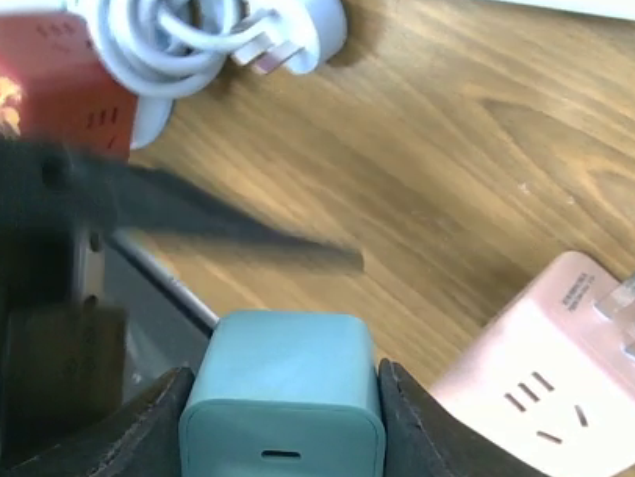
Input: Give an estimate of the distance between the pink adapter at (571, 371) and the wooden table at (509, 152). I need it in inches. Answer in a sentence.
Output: The actual distance between the pink adapter at (571, 371) and the wooden table at (509, 152) is close to 3.3in.
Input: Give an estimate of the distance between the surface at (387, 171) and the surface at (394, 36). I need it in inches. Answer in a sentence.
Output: The actual distance between the surface at (387, 171) and the surface at (394, 36) is close to 2.0in.
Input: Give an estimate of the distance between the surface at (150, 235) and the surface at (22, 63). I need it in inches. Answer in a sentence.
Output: The actual distance between the surface at (150, 235) and the surface at (22, 63) is close to 5.4in.
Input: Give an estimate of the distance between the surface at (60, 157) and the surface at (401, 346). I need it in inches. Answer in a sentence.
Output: The actual distance between the surface at (60, 157) and the surface at (401, 346) is close to 7.2in.
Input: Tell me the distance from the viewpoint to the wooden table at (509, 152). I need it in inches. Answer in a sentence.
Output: The estimated depth of the wooden table at (509, 152) from the camera is 8.8in.
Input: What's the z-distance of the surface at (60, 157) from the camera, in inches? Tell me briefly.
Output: The surface at (60, 157) sits 5.5in from the camera.
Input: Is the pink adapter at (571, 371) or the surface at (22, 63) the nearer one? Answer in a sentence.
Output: Out of the pink adapter at (571, 371) and the surface at (22, 63), closest to the camera is the pink adapter at (571, 371).
